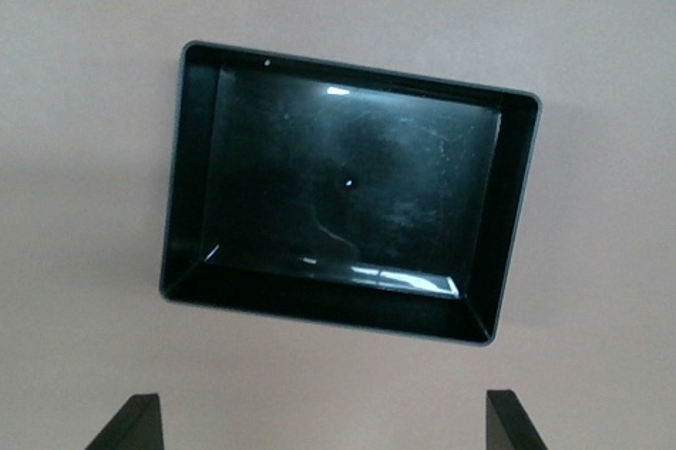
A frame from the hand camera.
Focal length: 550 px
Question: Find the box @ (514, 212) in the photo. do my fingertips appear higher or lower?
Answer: lower

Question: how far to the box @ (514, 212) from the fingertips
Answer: 39.6 centimeters

